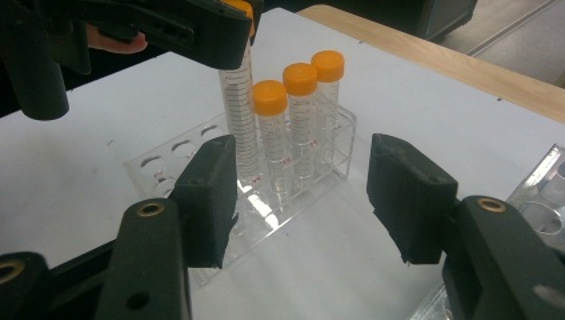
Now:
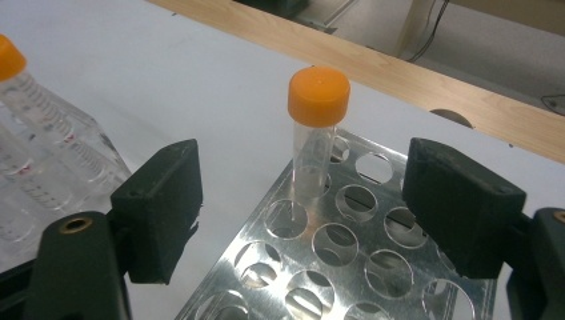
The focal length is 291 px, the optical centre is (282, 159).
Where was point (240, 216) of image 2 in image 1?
hidden
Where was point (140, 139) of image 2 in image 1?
[344, 139]
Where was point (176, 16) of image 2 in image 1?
[362, 44]
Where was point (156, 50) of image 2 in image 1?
[349, 70]
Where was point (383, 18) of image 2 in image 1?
[536, 56]
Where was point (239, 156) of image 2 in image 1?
hidden
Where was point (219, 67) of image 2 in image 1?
[405, 89]
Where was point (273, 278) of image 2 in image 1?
hidden
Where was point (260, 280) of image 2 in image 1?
hidden
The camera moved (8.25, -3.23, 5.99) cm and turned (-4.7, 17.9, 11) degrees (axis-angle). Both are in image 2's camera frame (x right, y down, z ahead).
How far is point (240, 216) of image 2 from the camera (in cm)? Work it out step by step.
In image 1: hidden, so can't triangulate
Depth by eye ≈ 20.8 cm
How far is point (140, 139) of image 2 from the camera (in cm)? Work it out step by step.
In image 1: (344, 139)
Lens distortion: small
Without the rotation = (344, 139) rotated by (4.7, -17.9, -11) degrees = (245, 113)
Shift in x = 245 − 140 = 105 px
Pixels from centre = 245 − 282 = -37 px
Depth = (focal length × move right − pixels from centre × move ahead) / shift = (291 × 8.25 − (-37) × 5.99) / 105 = (2400.75 − (-221.63)) / 105 = 2622.38 / 105 = 25.0 cm
